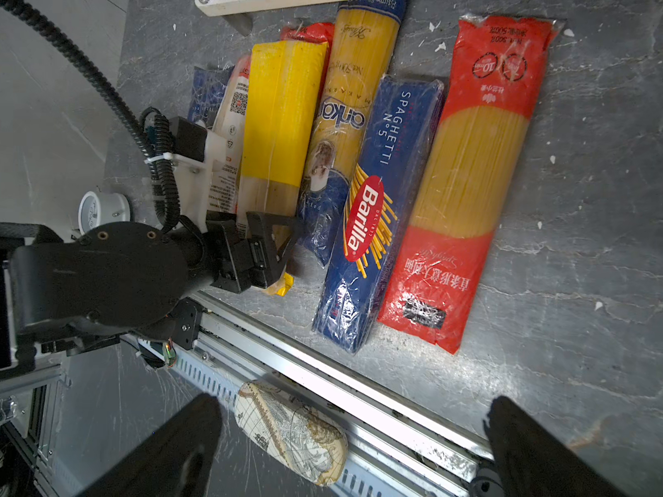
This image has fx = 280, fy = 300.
The blue Barilla pack at column 408, row 104: move left or right to align with the gripper?

Left

From the camera's view, does the gripper sit left or right of the red-ended pack at column 499, row 63?

Left

